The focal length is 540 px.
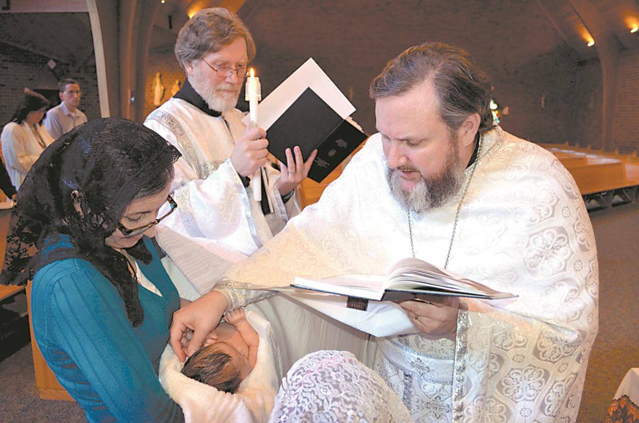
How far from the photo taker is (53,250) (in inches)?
54.6

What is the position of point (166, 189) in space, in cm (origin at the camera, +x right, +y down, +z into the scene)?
(-43, -6, 153)

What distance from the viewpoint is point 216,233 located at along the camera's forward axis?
248cm

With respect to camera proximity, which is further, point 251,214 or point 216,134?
point 216,134

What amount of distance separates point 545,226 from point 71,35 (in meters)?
15.2

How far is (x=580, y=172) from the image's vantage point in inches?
331

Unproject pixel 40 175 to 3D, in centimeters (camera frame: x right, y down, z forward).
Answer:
(-70, -9, 136)

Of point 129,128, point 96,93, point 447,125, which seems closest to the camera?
point 129,128

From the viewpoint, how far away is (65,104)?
802 cm

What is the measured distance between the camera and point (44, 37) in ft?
45.1

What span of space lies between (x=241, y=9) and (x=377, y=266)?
47.3 feet

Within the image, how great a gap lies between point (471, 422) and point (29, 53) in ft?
49.4

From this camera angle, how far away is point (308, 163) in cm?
248

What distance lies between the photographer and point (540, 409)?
1.64 metres

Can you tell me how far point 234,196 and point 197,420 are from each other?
112cm

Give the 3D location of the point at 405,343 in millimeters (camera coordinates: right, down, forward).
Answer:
(317, 485, 1986)

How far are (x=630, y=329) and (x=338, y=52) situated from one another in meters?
14.2

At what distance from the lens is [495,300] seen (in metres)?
1.71

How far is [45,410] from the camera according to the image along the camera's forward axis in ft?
10.5

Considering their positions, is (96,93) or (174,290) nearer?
(174,290)

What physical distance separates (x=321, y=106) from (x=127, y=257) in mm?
1058

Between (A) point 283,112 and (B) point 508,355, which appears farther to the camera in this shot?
(A) point 283,112

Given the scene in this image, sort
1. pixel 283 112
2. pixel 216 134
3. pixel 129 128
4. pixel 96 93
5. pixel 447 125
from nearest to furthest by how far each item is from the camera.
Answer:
pixel 129 128
pixel 447 125
pixel 283 112
pixel 216 134
pixel 96 93
